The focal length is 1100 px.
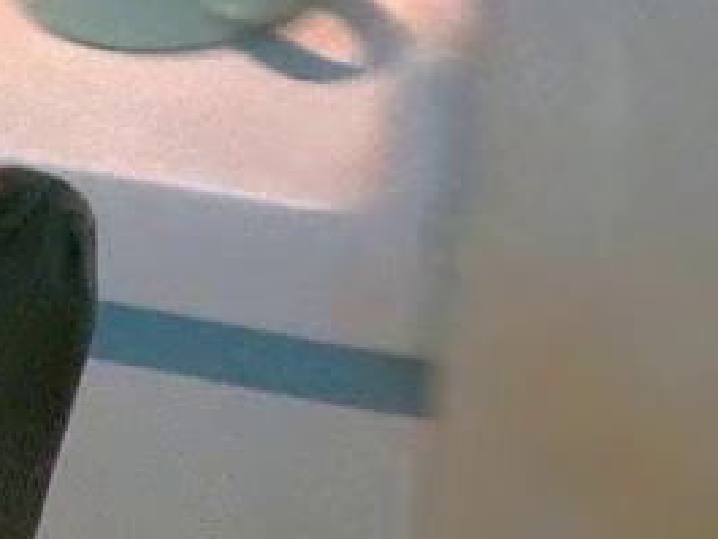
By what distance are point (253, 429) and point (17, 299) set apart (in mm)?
181

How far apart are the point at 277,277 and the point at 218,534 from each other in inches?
3.95

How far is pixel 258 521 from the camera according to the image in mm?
280

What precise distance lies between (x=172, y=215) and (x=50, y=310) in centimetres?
12.5

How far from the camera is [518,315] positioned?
204 mm

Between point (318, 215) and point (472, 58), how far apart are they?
0.153 feet

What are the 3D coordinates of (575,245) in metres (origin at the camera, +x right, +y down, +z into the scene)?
(0.038, -0.004, 0.190)

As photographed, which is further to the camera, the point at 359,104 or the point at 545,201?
the point at 359,104

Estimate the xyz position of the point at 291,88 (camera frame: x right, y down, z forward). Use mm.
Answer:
(-15, -39, 232)

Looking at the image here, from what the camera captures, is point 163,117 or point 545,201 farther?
point 163,117

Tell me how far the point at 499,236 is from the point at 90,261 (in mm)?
105

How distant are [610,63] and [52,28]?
0.454 feet

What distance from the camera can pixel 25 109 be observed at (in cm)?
22.8

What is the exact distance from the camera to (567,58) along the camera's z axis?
0.550ft

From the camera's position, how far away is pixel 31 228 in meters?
0.09

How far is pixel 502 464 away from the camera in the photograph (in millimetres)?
230

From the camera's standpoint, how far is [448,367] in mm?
217

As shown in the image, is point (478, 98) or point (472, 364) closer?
point (478, 98)

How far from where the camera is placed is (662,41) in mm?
161

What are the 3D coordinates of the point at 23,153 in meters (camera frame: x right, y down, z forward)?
(-0.067, -0.023, 0.217)

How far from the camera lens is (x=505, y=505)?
238 mm
